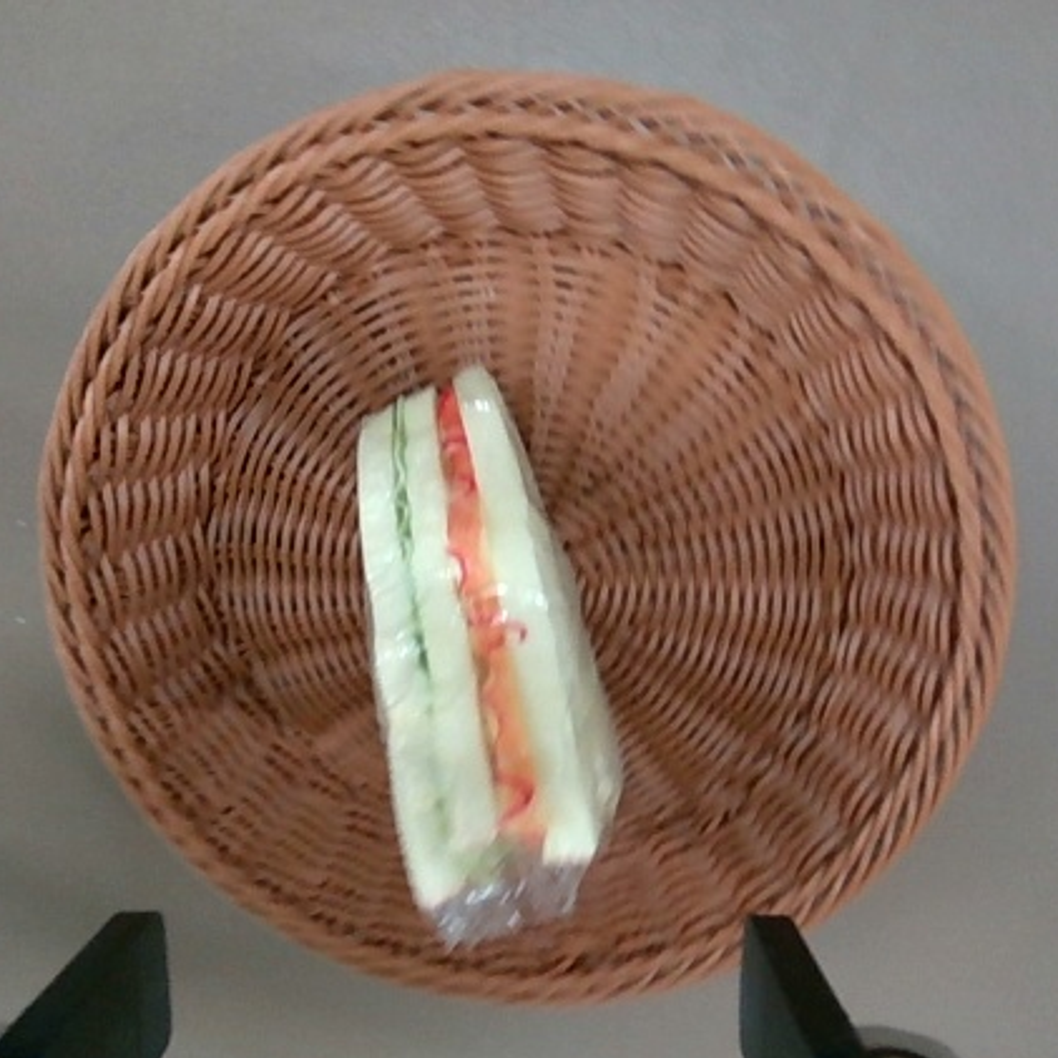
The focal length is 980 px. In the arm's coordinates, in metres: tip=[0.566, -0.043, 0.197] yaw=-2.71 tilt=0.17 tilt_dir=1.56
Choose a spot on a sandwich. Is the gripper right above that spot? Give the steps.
Sandwich: pixel (478, 664)
Going straight down, the gripper lands at: (510, 713)
Gap right in the image: about -0.009 m
Gap up in the image: about 0.009 m
Image right, in the arm's axes = (cos(yaw), sin(yaw)) = (cos(-2.71), sin(-2.71)) = (-0.908, -0.418)
Image up, in the arm's axes = (-sin(yaw), cos(yaw)) = (0.418, -0.908)
Move = gap right * image right + gap up * image up = -0.009 * (-0.908, -0.418) + 0.009 * (0.418, -0.908) = (0.012, -0.004) m
New position = tip + move = (0.566, -0.043) + (0.012, -0.004) = (0.578, -0.047) m
Length of the move = sqrt(0.012^2 + (-0.004)^2) = 0.013 m
Lined up (within 0.02 m)? 0.013 < 0.02, so yes
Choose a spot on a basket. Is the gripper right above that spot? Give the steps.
Basket: pixel (855, 305)
Going straight down, the gripper lands at: (510, 713)
Gap right in the image: about 0.089 m
Gap up in the image: about 0.097 m
Image right, in the arm's axes = (cos(yaw), sin(yaw)) = (cos(-2.71), sin(-2.71)) = (-0.908, -0.418)
Image up, in the arm's axes = (-sin(yaw), cos(yaw)) = (0.418, -0.908)
Move = gap right * image right + gap up * image up = 0.089 * (-0.908, -0.418) + 0.097 * (0.418, -0.908) = (-0.040, -0.125) m
New position = tip + move = (0.566, -0.043) + (-0.040, -0.125) = (0.526, -0.168) m
Length of the move = sqrt((-0.040)^2 + (-0.125)^2) = 0.131 m
Lined up (within 0.02 m)? 0.131 >= 0.02, so no
